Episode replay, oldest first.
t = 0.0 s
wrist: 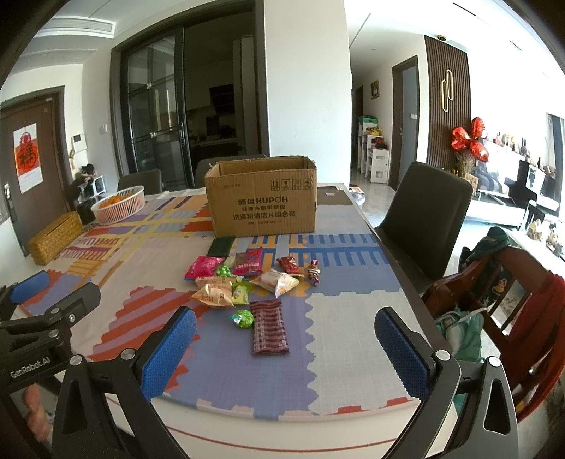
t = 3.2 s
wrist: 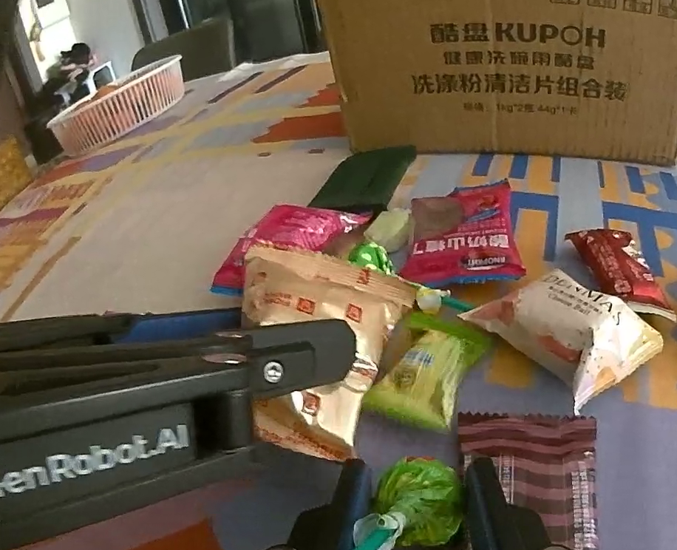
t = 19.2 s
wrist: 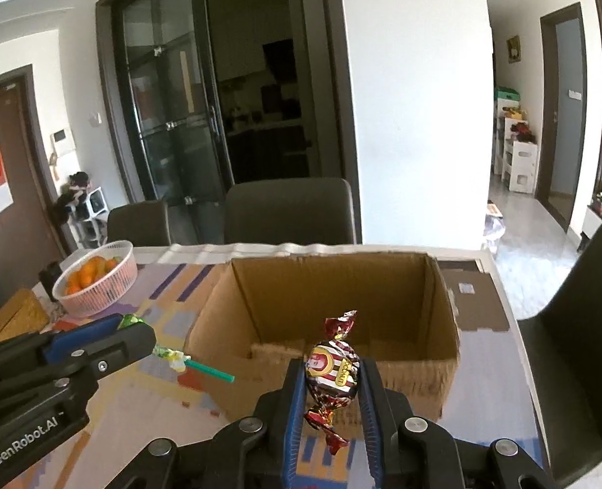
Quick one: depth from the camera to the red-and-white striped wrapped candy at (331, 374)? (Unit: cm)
10.6 cm.
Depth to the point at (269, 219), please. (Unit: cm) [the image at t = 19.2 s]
82.4 cm.
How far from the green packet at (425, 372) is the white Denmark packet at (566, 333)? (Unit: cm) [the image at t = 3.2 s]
4.9 cm.
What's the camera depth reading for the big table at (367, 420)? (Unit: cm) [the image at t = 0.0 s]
15.8 cm.
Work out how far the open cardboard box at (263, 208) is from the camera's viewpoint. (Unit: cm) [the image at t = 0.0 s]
45.4 cm.
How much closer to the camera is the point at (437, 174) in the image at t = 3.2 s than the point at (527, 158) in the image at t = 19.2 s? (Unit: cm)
227.6 cm.
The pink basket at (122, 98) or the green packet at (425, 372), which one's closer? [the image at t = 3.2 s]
The green packet.
